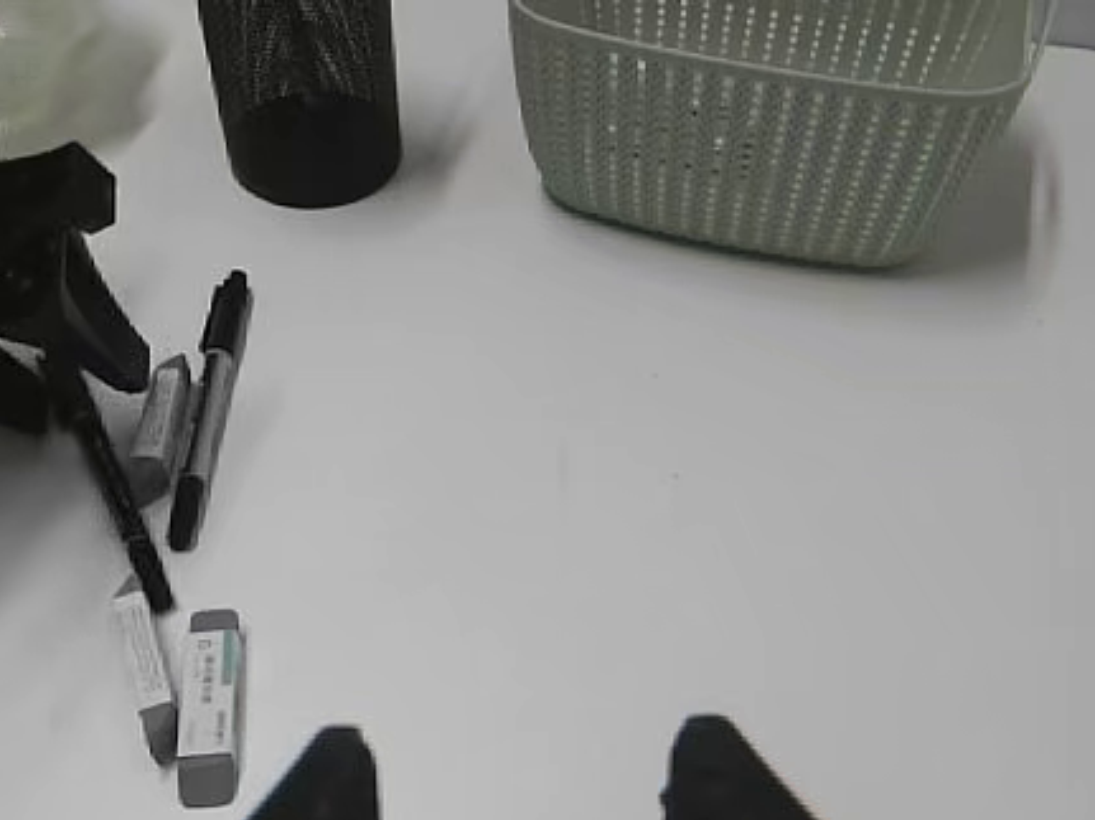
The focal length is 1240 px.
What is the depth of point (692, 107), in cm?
45.2
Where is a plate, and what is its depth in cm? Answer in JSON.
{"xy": [67, 54], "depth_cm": 55.5}
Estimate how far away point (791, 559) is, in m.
0.407
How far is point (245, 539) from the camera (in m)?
0.408
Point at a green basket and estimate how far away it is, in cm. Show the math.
Location: (778, 115)
Edges: (527, 134), (1002, 134)
Apparent size = 1002 - 527 = 475 px
Real size ≈ 17.7 cm
Distance from the camera = focal length · real size / apparent size = 1240 · 17.7 / 475 = 46.2 cm
